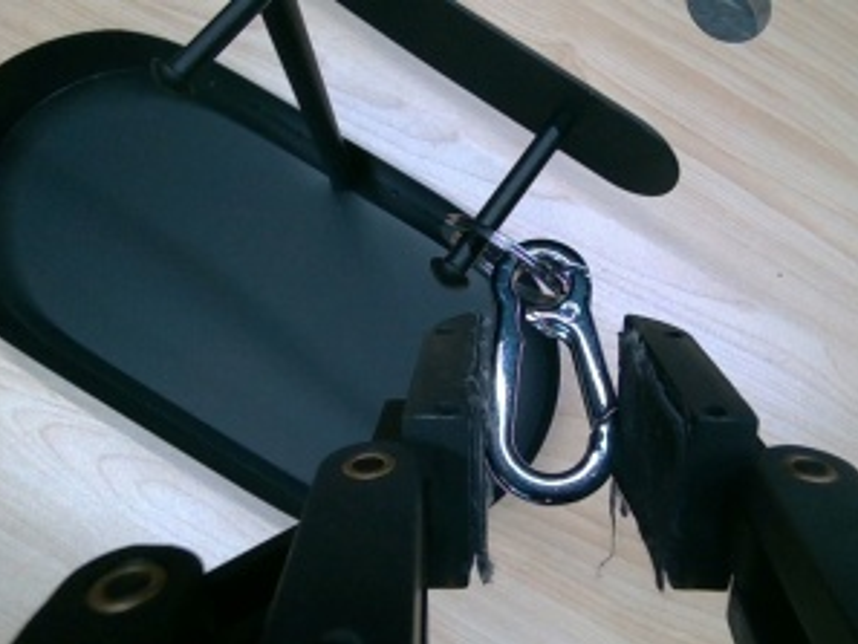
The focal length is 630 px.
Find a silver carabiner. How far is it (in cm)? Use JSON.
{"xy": [541, 284], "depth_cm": 9.5}
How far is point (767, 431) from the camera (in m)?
0.320
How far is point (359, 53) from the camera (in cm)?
32.7
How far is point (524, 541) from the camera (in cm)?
30.0
